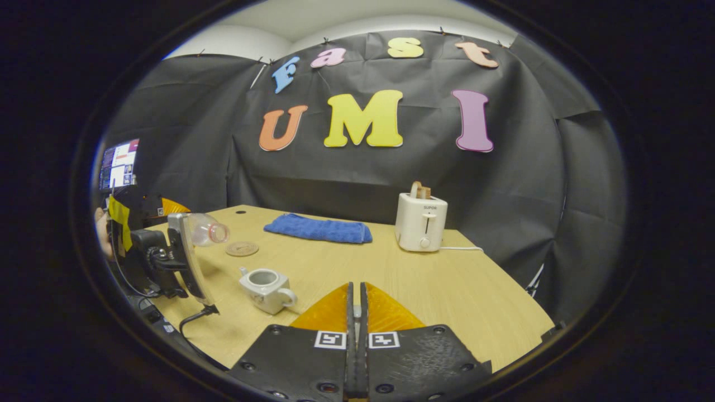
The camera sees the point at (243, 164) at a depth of 1100 mm.
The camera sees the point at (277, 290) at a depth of 216 mm.
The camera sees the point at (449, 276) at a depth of 363 mm.
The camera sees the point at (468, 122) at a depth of 530 mm.
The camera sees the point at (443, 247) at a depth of 538 mm.
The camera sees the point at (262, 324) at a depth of 190 mm.
